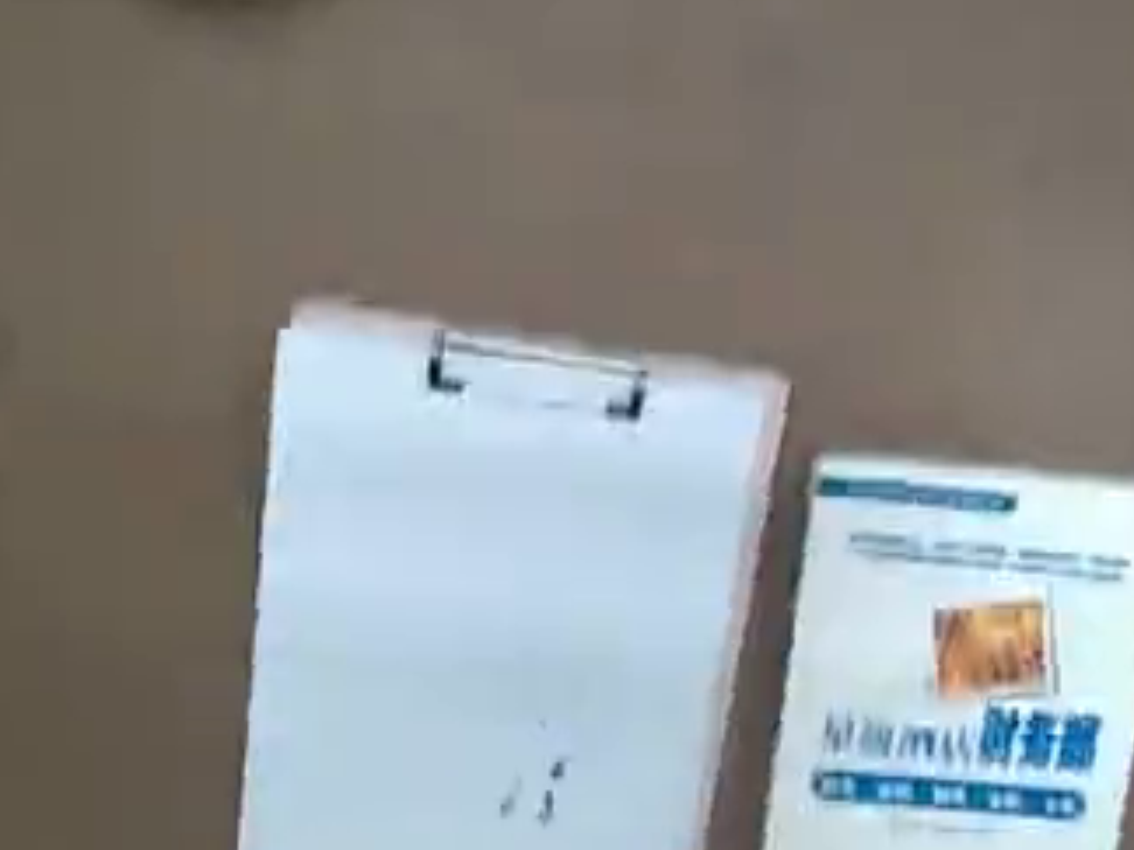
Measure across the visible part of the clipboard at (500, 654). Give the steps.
Real size: about 22.2 cm
Opposite edges: (256, 616), (729, 691)
Apparent size = sqrt((729 - 256)^2 + (691 - 616)^2) = 479 px
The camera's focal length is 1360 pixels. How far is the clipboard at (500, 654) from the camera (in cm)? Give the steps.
Distance from the camera = focal length * real size / apparent size = 1360 * 22.2 / 479 = 63.0 cm
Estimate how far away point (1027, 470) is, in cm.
62.0
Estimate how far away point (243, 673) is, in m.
0.633
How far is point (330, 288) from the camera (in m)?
0.596
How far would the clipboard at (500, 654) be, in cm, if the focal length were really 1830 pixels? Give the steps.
Distance from the camera = focal length * real size / apparent size = 1830 * 22.2 / 479 = 84.8 cm
